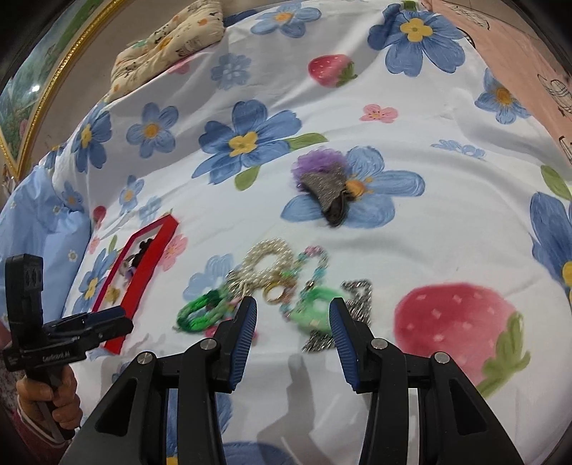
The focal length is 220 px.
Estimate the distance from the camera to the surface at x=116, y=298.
0.355 m.
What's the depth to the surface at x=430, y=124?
0.306 m.
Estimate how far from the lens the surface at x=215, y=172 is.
0.450 m.
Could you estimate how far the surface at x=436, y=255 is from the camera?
0.166 m.
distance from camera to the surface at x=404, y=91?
0.336 m.
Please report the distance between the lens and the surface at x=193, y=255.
0.308 m.
